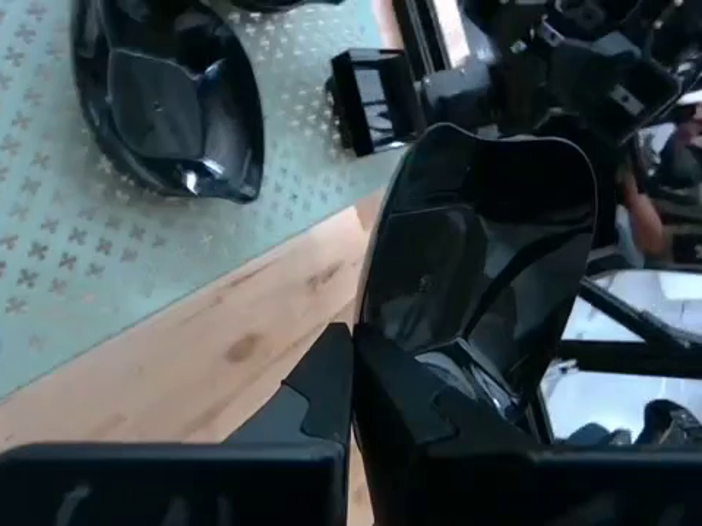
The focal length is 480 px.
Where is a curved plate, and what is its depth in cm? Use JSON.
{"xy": [483, 233], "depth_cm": 13.9}
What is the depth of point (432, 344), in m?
0.134
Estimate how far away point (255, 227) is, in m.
0.258
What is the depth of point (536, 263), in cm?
14.2
